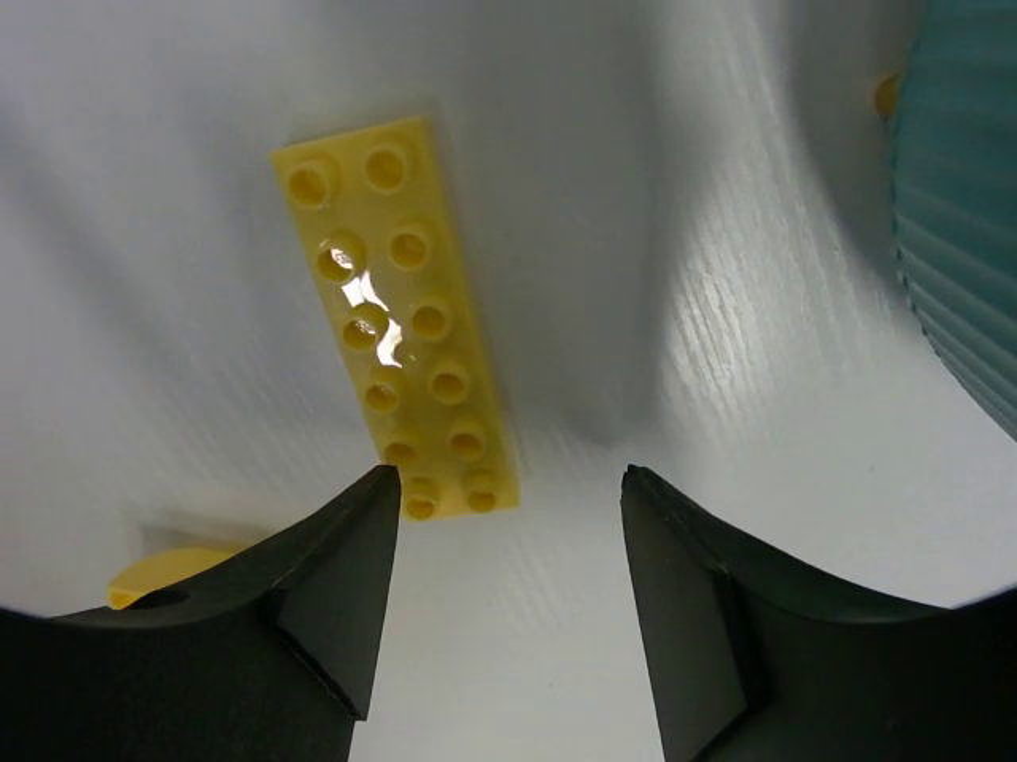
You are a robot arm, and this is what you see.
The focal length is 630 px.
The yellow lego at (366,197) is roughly 0.03 meters across.
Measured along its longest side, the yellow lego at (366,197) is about 0.09 meters.
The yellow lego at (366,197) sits 0.13 meters from the camera.
